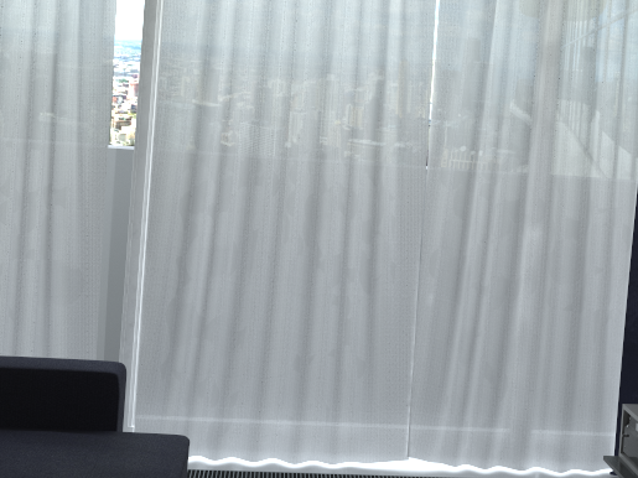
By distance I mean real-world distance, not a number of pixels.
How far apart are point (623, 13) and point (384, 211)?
1.31m

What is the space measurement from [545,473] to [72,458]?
206 cm

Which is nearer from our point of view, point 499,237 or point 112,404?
point 112,404

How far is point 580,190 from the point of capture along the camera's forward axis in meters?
4.51

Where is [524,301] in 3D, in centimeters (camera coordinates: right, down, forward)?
(87, 26, 461)

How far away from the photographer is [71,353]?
4614 millimetres

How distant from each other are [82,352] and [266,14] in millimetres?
1560

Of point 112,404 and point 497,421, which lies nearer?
point 112,404

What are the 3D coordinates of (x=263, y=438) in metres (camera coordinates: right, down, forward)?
(-0.22, 0.81, 4.61)

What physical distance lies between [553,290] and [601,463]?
78cm

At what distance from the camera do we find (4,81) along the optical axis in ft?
14.6

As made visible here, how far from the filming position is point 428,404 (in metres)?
4.63

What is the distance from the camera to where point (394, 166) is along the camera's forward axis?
4506mm

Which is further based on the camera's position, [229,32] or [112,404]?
[229,32]

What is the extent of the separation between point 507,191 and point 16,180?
2.01 meters

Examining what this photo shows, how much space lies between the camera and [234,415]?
15.1 ft

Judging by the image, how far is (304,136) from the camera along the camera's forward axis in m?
4.51

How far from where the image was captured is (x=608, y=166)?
4.54m

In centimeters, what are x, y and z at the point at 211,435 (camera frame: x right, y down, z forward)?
(-43, 79, 461)

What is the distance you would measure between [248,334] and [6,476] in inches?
54.2

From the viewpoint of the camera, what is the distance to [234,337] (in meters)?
4.53
